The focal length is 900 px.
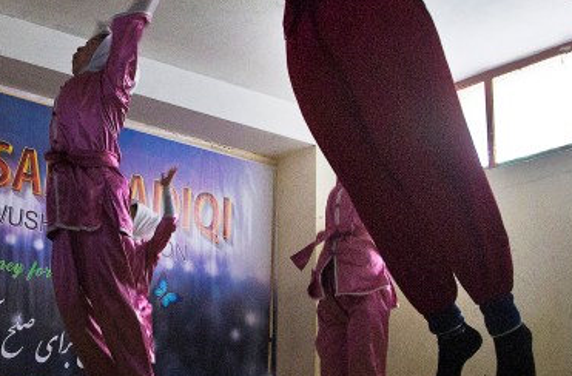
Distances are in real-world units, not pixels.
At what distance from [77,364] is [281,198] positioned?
2.47m

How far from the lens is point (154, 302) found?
7020mm

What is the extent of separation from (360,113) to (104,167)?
1.76 meters

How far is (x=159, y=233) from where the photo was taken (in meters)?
5.49

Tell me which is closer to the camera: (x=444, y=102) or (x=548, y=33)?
(x=444, y=102)

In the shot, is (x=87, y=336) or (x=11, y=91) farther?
(x=11, y=91)

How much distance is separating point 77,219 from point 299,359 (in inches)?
176

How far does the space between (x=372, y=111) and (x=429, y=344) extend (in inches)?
203

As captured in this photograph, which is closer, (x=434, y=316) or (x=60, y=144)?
(x=434, y=316)

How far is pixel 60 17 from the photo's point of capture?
21.2ft

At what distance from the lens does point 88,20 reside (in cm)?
648

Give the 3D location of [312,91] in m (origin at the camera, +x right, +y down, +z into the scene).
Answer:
(0.06, -0.22, 2.04)

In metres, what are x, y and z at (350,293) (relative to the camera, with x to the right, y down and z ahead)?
(0.30, 0.49, 4.31)

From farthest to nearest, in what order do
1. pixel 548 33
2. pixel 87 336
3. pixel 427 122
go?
pixel 548 33
pixel 87 336
pixel 427 122

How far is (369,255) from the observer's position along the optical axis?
438 centimetres

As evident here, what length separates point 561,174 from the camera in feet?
21.1

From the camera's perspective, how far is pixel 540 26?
21.4 feet

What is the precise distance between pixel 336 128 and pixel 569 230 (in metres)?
4.68

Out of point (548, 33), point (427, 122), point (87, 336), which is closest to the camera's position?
point (427, 122)

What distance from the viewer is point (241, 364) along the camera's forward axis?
7466 mm

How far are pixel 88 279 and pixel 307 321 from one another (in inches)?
172

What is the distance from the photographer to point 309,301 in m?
7.58

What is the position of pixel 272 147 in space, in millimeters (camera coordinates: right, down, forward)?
(-128, -362, 7973)
